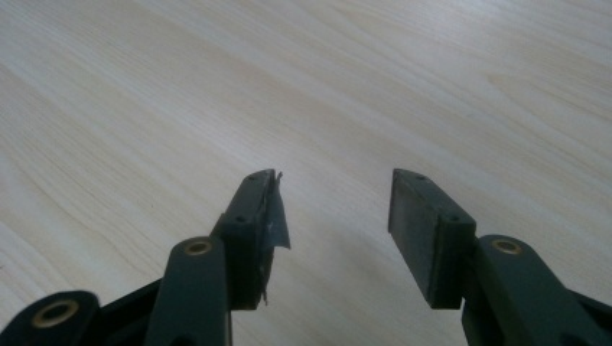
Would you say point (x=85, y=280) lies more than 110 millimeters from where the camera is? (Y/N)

Y.

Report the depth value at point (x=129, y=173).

Around 161 millimeters.

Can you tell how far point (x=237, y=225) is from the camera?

Around 73 millimeters.

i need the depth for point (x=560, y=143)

Around 157 millimeters.

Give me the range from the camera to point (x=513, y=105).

Around 166 millimeters.

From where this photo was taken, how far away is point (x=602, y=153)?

Around 154 millimeters.

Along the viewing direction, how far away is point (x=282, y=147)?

Around 163 millimeters.

